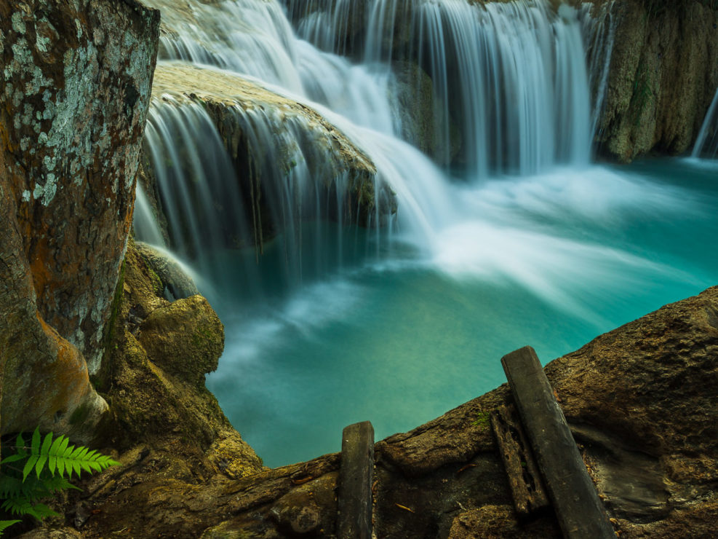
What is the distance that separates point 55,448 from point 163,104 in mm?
4238

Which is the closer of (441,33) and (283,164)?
(283,164)

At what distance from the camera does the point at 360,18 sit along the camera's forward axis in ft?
36.4

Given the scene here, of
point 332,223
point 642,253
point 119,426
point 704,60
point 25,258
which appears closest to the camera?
point 25,258

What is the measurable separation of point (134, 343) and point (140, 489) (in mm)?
775

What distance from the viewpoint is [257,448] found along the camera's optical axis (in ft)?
15.1

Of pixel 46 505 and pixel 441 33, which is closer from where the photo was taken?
pixel 46 505

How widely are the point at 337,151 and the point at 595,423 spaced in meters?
5.08

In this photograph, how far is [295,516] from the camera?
175 centimetres

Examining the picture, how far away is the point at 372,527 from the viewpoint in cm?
172

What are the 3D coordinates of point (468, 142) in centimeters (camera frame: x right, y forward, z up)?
(268, 1207, 310)

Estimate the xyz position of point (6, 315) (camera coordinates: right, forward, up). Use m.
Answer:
(-1.13, 1.59, -0.15)

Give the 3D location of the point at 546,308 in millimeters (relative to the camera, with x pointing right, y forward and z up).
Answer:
(2677, 7047, -555)

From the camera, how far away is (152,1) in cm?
751

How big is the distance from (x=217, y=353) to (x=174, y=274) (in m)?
0.82

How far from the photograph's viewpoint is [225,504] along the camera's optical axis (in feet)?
6.36

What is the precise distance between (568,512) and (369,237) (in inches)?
241

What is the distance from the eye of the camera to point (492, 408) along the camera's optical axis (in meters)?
1.98

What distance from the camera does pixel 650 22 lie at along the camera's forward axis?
12.1 metres

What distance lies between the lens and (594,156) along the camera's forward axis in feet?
42.9

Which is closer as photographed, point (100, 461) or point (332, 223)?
point (100, 461)

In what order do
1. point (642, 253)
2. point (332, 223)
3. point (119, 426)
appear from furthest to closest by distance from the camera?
point (642, 253) → point (332, 223) → point (119, 426)

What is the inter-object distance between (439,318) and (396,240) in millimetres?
1740
